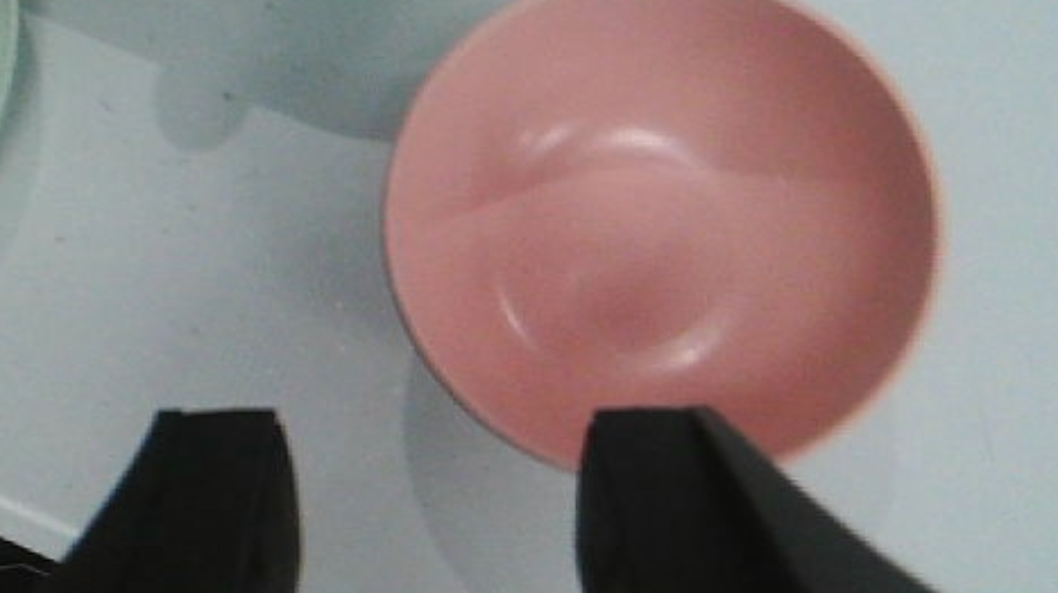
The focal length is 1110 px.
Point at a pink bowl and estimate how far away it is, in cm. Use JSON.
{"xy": [660, 191], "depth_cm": 32.0}
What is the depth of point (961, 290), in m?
0.320
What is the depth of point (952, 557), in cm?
30.1
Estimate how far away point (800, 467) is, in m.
0.310
